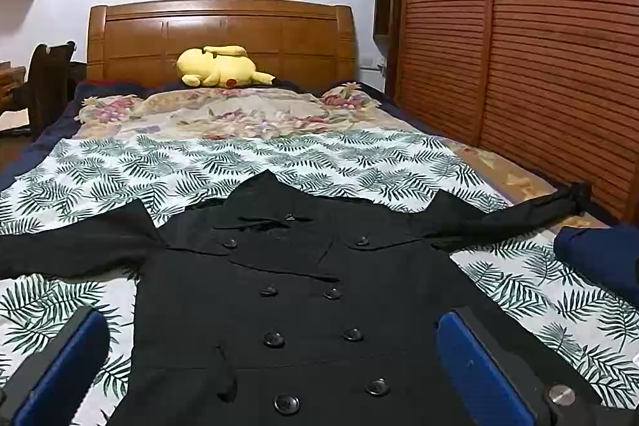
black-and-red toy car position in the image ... Black-and-red toy car not visible.
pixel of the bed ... <214, 168>
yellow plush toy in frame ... Yes.
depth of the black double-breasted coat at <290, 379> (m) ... 0.361
